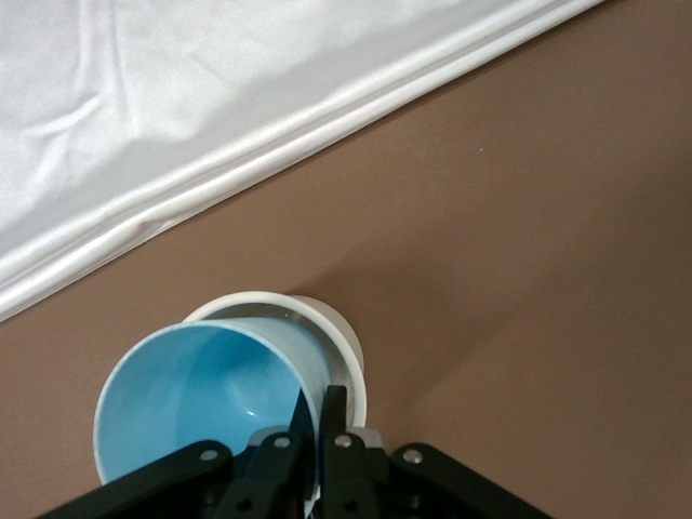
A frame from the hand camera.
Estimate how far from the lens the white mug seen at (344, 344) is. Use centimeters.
~18.0 cm
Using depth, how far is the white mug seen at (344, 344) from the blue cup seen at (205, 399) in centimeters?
~7.0 cm
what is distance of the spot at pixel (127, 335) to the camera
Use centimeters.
~27.1 cm
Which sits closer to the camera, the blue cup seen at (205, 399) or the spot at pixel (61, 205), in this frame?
the blue cup seen at (205, 399)
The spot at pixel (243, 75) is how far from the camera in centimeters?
~26.8 cm
